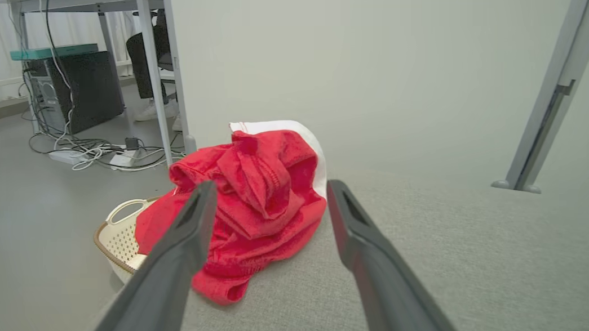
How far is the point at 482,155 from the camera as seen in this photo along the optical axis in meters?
0.739

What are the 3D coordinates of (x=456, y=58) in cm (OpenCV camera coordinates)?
(38.3, -25.4, 66.8)

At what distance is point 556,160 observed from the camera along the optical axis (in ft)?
2.267

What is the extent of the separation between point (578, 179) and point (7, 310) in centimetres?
149.1

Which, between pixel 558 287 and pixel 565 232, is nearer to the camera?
pixel 558 287

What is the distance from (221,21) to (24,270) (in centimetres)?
93.9

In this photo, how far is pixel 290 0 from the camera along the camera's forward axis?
2.322 ft

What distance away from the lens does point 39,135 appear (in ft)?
5.312

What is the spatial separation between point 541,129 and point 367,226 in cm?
83.3

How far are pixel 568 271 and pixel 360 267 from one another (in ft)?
1.098

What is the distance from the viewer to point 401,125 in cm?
76.5

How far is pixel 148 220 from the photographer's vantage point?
313 millimetres

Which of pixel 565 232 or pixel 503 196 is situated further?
pixel 503 196

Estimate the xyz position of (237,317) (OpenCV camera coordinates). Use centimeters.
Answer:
(-5.0, 13.4, 23.5)

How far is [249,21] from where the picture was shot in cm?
75.3

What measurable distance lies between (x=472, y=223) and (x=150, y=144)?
5.163ft

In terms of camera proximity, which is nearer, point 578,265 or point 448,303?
point 448,303

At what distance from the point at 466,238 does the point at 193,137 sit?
2.844 ft

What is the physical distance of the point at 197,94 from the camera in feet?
2.930

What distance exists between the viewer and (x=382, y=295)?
0.215ft

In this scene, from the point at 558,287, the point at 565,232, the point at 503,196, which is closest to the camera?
the point at 558,287

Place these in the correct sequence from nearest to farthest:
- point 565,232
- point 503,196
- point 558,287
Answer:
point 558,287 → point 565,232 → point 503,196

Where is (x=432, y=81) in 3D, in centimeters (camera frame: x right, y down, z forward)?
(34.3, -20.8, 70.2)
